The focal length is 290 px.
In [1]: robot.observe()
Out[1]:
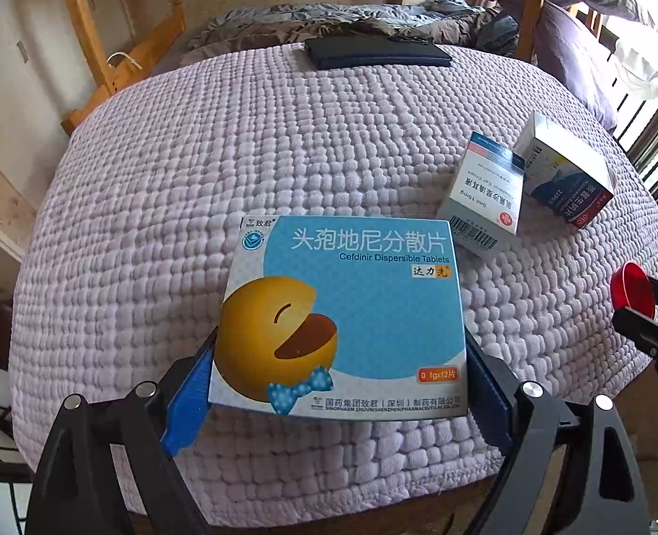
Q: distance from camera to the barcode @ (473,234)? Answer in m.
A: 0.138
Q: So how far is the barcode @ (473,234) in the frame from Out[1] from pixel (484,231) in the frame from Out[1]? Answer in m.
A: 0.007
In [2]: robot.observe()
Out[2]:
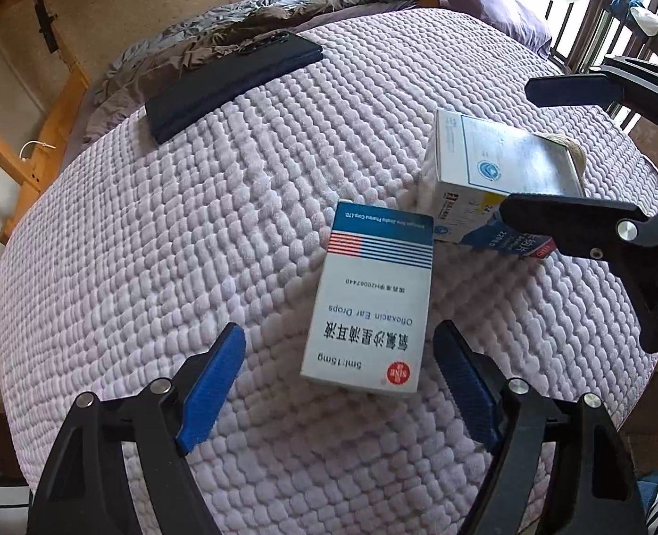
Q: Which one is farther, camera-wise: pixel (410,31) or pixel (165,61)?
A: pixel (165,61)
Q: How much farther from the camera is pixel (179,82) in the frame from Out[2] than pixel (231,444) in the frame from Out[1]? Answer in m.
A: 0.091
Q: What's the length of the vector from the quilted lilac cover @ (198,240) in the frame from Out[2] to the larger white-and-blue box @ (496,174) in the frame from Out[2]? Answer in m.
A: 0.152
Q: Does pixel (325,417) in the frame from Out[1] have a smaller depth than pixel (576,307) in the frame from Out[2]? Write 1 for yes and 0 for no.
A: 1
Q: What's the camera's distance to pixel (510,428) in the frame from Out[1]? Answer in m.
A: 0.058
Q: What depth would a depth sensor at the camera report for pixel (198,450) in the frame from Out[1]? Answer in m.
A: 0.106
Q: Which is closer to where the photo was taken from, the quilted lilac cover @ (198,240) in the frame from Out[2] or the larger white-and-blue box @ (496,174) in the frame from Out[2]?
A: larger white-and-blue box
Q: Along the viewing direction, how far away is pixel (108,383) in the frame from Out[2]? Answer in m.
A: 0.125
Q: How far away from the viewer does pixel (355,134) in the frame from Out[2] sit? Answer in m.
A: 0.171
